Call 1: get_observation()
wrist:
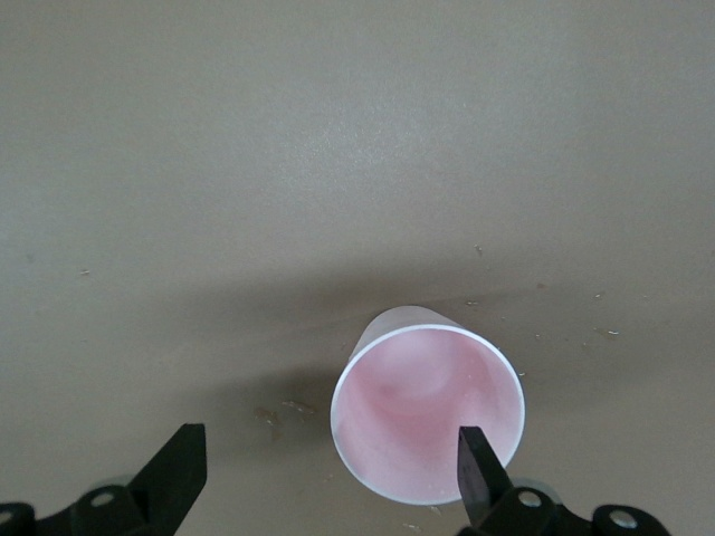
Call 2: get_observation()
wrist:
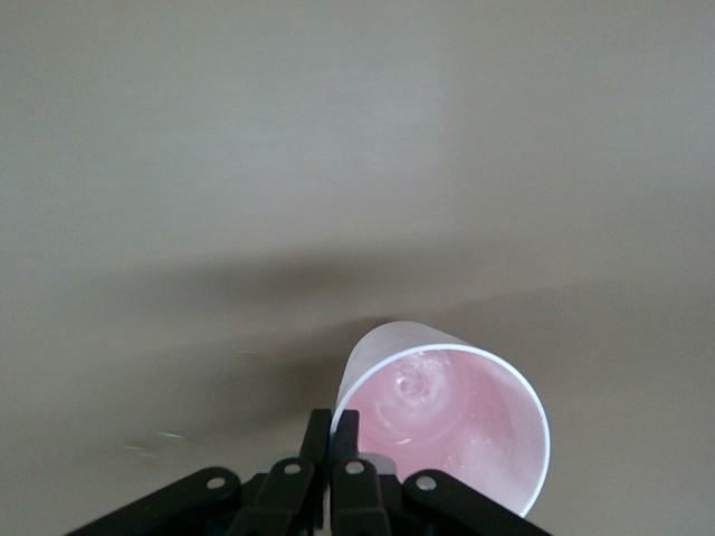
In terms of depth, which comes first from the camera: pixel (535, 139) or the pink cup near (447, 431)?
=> the pink cup near (447, 431)
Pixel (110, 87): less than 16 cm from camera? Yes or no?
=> no
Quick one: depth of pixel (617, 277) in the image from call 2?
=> 28.3 cm
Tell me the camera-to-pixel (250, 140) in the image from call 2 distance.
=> 24.1 cm
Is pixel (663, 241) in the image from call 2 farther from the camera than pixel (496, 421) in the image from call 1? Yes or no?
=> yes
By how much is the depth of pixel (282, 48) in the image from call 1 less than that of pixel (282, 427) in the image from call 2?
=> 4.2 cm
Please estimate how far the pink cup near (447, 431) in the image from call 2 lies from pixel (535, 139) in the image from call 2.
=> 17.9 cm
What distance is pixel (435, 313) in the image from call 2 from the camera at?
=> 27.1 cm
